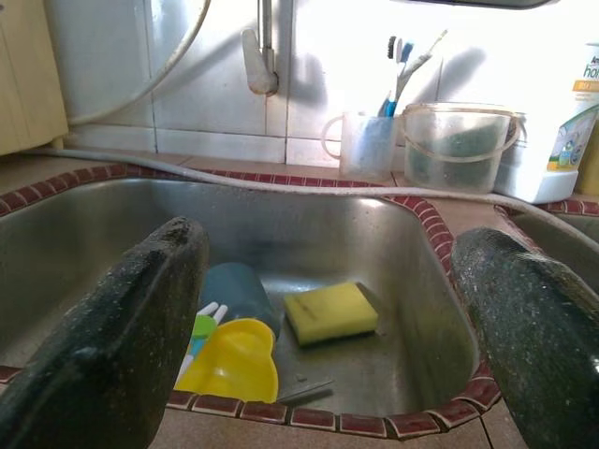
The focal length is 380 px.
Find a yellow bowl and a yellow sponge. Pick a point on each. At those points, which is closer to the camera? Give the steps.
Yellow bowl: pixel (234, 365), depth ≈ 29.7 cm
Yellow sponge: pixel (329, 312), depth ≈ 43.0 cm
Compare the depths: 29.7 < 43.0
Closer: yellow bowl
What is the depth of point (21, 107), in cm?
42.8
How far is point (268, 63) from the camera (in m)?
0.442
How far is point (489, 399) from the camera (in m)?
0.159
